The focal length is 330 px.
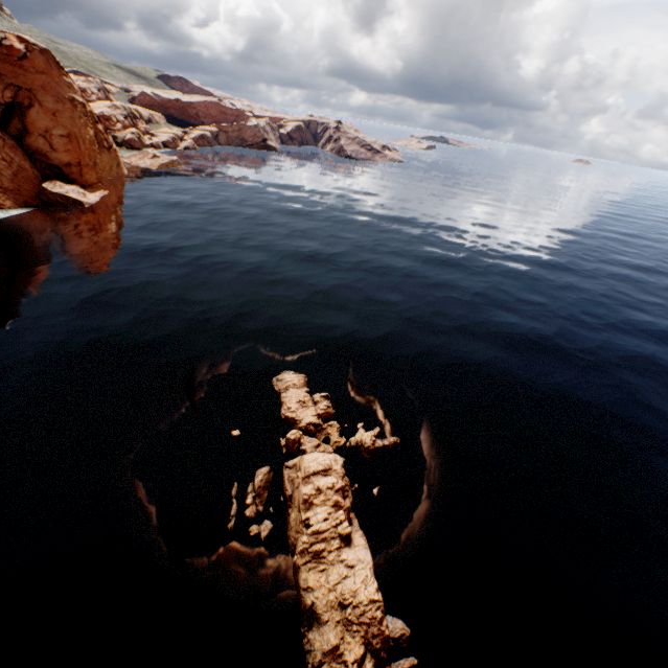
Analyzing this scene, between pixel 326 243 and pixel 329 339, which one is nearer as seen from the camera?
pixel 329 339

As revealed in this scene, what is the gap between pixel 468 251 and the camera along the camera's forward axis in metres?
54.9

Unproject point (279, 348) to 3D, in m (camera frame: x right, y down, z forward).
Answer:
(-4.56, 1.21, 28.02)

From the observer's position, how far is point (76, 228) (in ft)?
141

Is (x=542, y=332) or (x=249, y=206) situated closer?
(x=542, y=332)

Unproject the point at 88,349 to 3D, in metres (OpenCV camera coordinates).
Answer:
(-18.37, 1.15, 24.97)

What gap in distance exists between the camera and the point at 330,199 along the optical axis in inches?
2838

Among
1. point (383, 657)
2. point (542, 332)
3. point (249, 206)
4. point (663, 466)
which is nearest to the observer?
point (383, 657)

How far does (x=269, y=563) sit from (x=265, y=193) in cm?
6737

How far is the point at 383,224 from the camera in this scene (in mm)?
61564

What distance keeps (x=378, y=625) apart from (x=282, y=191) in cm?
7362

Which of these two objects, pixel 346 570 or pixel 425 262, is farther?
pixel 425 262

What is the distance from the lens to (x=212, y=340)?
27.8 metres

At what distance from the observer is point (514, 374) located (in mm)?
29103

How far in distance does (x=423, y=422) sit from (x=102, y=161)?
2818 inches

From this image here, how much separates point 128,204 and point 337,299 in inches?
1598

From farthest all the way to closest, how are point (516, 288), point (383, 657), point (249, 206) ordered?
1. point (249, 206)
2. point (516, 288)
3. point (383, 657)

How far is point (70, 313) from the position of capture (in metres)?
28.4

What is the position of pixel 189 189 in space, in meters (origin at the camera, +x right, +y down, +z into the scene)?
(-27.72, -27.75, 64.22)

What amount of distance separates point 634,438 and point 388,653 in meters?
23.6

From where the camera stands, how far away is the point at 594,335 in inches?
1450

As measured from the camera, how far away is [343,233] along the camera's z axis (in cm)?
5439

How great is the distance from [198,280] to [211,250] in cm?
845
